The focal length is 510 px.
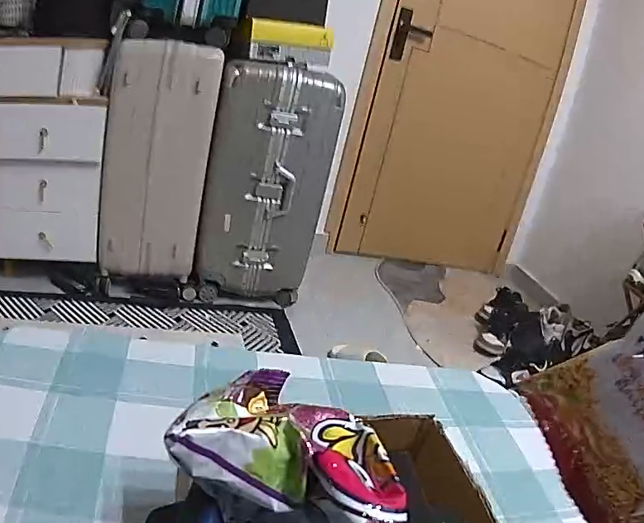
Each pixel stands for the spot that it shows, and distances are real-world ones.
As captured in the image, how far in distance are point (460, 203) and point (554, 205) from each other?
57.5cm

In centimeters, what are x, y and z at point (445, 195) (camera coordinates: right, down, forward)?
(58.3, -32.1, 235.9)

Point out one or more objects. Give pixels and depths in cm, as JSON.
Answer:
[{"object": "box", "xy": [445, 467], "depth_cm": 37.2}, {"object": "wooden door", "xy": [477, 55], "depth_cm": 210.0}]

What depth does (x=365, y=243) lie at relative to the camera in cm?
237.8

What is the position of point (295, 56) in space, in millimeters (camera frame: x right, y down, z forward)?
(-75, -609, 1422)

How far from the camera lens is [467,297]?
2208mm

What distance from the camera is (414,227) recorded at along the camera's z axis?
2.394 m

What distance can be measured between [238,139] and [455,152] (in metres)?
1.235

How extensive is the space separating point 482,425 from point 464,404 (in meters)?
0.039

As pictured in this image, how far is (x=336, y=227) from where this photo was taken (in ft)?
7.560

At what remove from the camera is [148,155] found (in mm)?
1339

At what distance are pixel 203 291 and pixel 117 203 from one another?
1.317 feet

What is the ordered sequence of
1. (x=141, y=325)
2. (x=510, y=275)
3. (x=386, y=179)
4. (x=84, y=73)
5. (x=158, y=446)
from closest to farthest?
1. (x=158, y=446)
2. (x=84, y=73)
3. (x=141, y=325)
4. (x=386, y=179)
5. (x=510, y=275)

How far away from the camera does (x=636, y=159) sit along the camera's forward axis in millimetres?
2024

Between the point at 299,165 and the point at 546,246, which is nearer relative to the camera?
the point at 299,165

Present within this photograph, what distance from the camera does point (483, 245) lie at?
2.532 meters

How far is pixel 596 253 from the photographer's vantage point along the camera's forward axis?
7.301 ft

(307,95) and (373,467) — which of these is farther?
(307,95)
